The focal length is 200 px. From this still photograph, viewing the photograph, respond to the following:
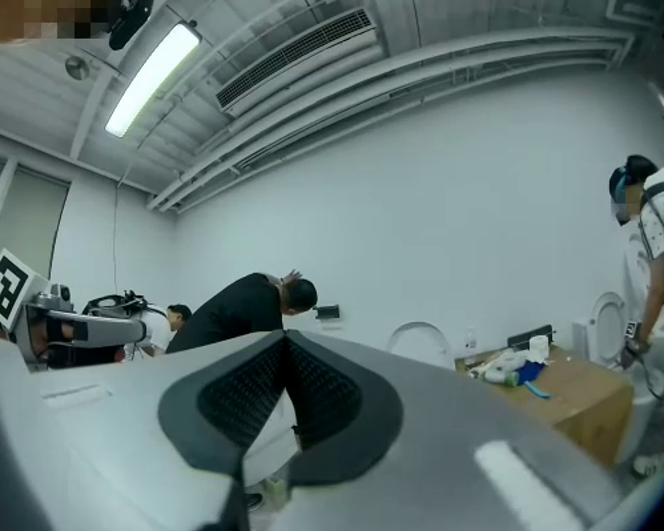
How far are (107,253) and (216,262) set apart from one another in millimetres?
1405

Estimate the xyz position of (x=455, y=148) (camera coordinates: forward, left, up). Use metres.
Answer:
(1.238, -0.938, 0.805)

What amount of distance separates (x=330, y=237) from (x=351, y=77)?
115.9cm

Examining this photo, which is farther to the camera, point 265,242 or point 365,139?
point 265,242

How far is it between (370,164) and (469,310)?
1.230 meters

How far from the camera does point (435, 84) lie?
1.202 m

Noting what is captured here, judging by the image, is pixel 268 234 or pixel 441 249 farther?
pixel 268 234

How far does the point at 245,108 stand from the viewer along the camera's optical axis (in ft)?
3.930

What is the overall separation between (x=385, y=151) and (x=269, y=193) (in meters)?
1.121

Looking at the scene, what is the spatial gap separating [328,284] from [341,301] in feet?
0.527

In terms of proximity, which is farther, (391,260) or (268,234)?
(268,234)

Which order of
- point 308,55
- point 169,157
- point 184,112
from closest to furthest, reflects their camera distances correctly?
point 308,55 → point 184,112 → point 169,157

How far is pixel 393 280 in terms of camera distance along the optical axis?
1.355 meters

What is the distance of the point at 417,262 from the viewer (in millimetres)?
1310

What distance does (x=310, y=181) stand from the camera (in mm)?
1637

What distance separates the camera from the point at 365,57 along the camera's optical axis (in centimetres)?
93.1

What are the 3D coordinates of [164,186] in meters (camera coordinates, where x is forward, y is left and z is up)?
(1.971, 2.233, 1.011)

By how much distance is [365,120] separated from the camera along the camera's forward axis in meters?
1.389

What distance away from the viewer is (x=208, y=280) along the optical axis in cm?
200.1

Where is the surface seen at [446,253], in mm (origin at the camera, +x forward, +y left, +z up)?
(1247, -737, 60)

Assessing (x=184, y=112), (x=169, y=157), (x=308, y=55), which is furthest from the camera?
(x=169, y=157)

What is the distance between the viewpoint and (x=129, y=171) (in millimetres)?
1499

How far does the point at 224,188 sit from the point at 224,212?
0.280 meters
